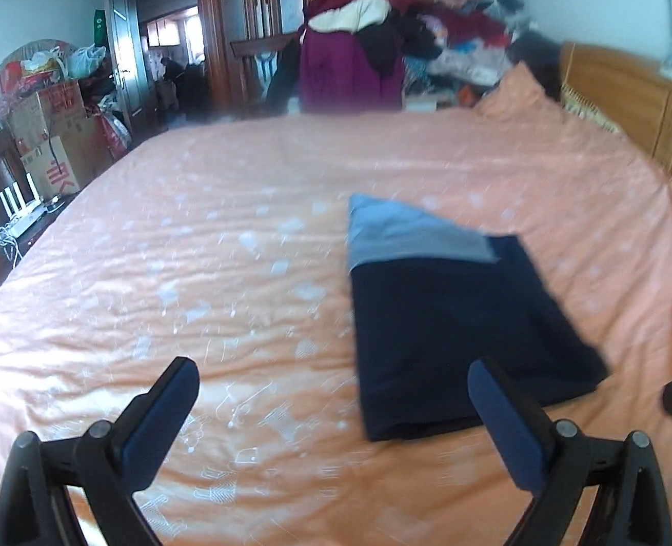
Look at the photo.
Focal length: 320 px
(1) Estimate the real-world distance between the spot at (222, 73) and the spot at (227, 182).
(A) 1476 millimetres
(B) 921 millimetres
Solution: A
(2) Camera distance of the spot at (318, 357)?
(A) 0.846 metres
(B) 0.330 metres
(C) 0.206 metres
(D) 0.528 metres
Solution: B
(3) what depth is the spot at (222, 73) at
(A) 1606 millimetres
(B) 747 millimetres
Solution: A
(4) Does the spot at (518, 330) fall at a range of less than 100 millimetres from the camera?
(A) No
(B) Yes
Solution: A
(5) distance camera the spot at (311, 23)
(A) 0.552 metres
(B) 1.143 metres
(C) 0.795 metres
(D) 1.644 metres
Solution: B
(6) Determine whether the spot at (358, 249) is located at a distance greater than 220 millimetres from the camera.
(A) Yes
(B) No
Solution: A
